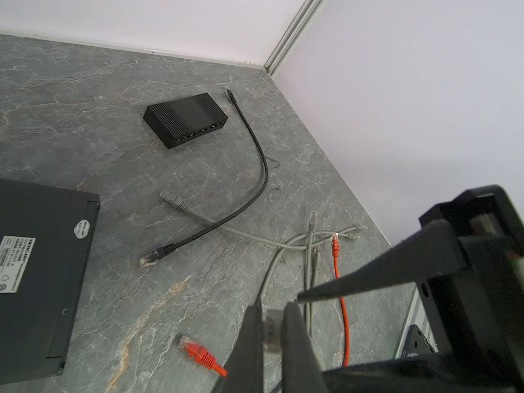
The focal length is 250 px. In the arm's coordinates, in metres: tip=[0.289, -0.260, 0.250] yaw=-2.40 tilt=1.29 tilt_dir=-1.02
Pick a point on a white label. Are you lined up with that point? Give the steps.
White label: pixel (1, 266)
Where the gripper would land if lowered vertically: (264, 322)
Error right in the image ~ -0.132 m
Error up in the image ~ 0.071 m
Image right, in the arm's axes = (cos(yaw), sin(yaw)) = (cos(-2.40), sin(-2.40)) = (-0.737, -0.675)
Image up, in the arm's axes = (-sin(yaw), cos(yaw)) = (0.675, -0.737)
Move = error right * image right + error up * image up = -0.132 * (-0.737, -0.675) + 0.071 * (0.675, -0.737) = (0.145, 0.037) m
New position = tip + move = (0.289, -0.260) + (0.145, 0.037) = (0.434, -0.223) m
Length of the move = sqrt(0.145**2 + 0.037**2) = 0.150 m
Lined up (within 0.02 m)? 0.150 >= 0.02, so no
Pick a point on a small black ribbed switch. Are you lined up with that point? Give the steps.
Small black ribbed switch: pixel (185, 120)
Where the gripper would land if lowered vertically: (264, 322)
Error right in the image ~ -0.034 m
Error up in the image ~ 0.334 m
Image right, in the arm's axes = (cos(yaw), sin(yaw)) = (cos(-2.40), sin(-2.40)) = (-0.737, -0.675)
Image up, in the arm's axes = (-sin(yaw), cos(yaw)) = (0.675, -0.737)
Move = error right * image right + error up * image up = -0.034 * (-0.737, -0.675) + 0.334 * (0.675, -0.737) = (0.251, -0.223) m
New position = tip + move = (0.289, -0.260) + (0.251, -0.223) = (0.540, -0.483) m
Length of the move = sqrt(0.251**2 + (-0.223)**2) = 0.336 m
Lined up (within 0.02 m)? 0.336 >= 0.02, so no
